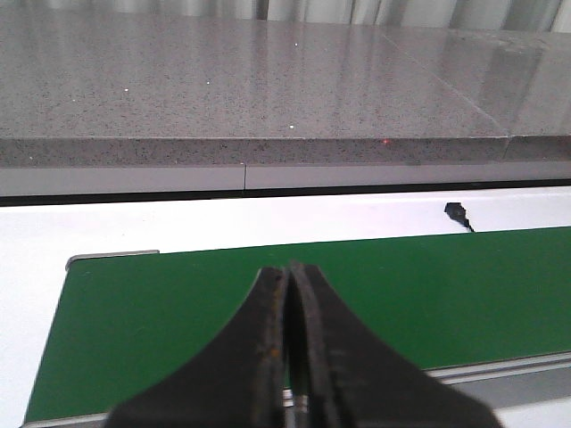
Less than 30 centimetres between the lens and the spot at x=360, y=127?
No
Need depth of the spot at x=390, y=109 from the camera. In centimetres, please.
68.0 centimetres
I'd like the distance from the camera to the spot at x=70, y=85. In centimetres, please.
65.2 centimetres
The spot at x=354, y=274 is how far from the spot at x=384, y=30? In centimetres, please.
86.5 centimetres
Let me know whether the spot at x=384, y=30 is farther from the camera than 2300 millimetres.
No
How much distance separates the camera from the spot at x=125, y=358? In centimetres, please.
32.0 centimetres
